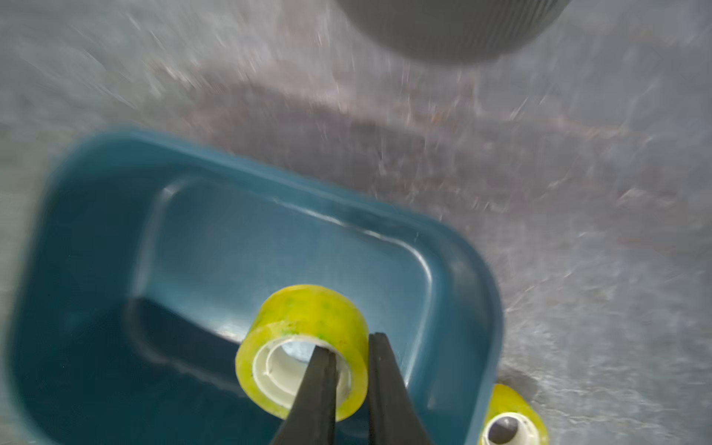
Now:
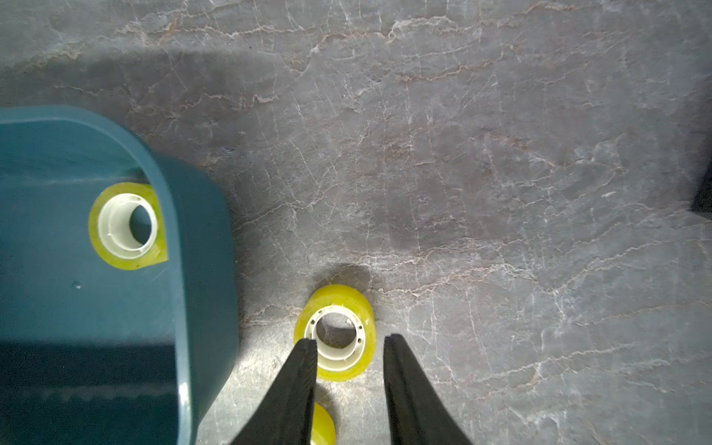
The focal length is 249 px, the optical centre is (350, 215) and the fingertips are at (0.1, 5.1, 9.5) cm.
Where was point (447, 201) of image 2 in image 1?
[626, 353]
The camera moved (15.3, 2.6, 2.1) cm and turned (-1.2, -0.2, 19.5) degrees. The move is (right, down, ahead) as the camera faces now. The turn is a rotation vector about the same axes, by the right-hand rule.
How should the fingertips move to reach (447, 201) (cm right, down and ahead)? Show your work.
Same point in image 1: (626, 353)
Lens distortion: small
With the camera's turn undone = (626, 353) rotated by (1.2, 0.2, -19.5) degrees = (655, 248)
Disparity in x = 655 - 447 = 208 px
Pixels from centre = 655 - 350 = 305 px
Depth = (focal length * move right - pixels from centre * move ahead) / disparity = (249 * 15.3 - 305 * 2.1) / 208 = (3809.7 - 640.5) / 208 = 3169.2 / 208 = 15.2 cm
Right of the camera = (x - centre x) * depth / focal length = (447 - 350) * 15.2 / 249 = 5.9 cm
Down from the camera = (y - centre y) * depth / focal length = (201 - 215) * 15.2 / 249 = -0.9 cm
From the fingertips = (right, down, depth) - fingertips = (5.9, -0.9, 15.2) - (0.1, 5.1, 9.5) = (5.8, -6.0, 5.7) cm
Between the fingers? no
